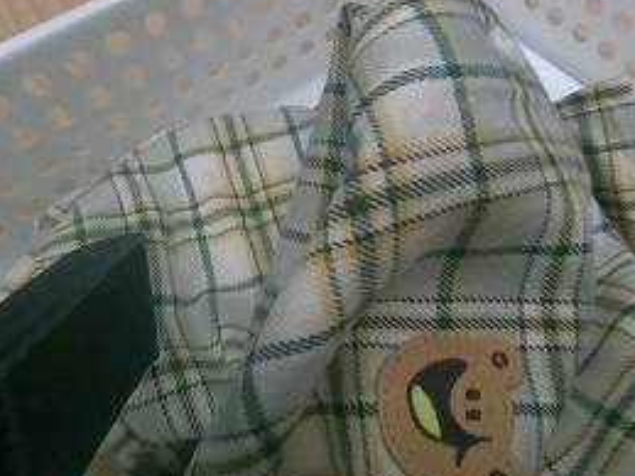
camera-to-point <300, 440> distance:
10.4 cm
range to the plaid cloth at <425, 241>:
8.5 cm
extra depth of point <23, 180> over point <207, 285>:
6.7 cm
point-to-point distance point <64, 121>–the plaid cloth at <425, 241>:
16.0 cm
